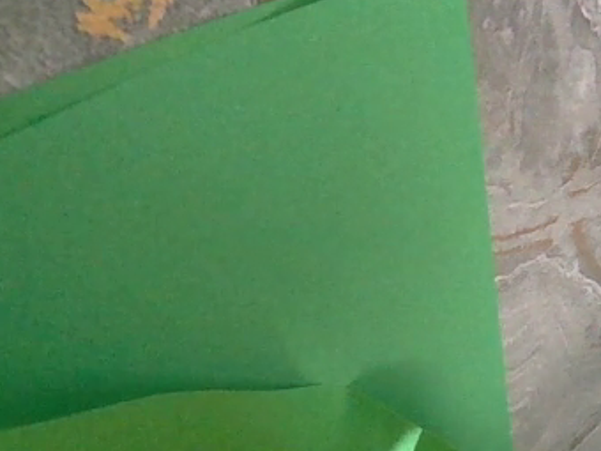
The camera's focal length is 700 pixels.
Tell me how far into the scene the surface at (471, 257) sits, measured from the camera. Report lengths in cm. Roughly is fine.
Approximately 10 cm.
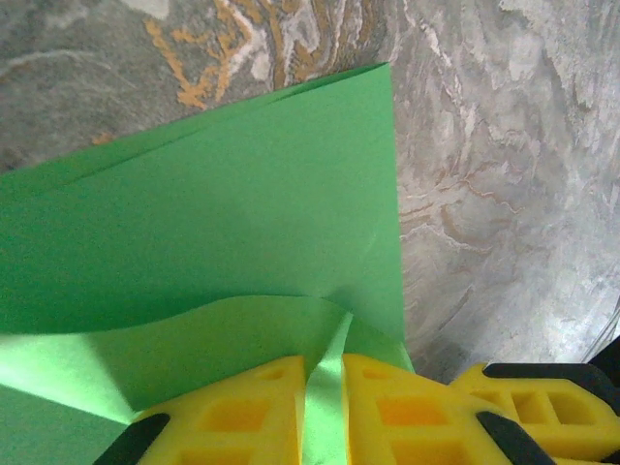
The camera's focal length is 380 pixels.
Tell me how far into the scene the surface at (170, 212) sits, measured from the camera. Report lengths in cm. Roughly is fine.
Approximately 6 cm.
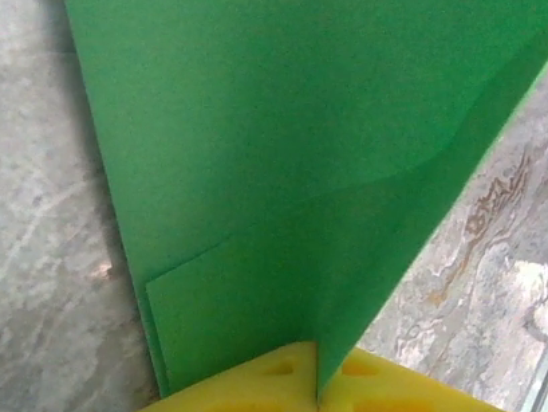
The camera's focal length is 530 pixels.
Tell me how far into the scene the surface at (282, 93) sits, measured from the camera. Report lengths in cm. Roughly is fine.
Approximately 8 cm.
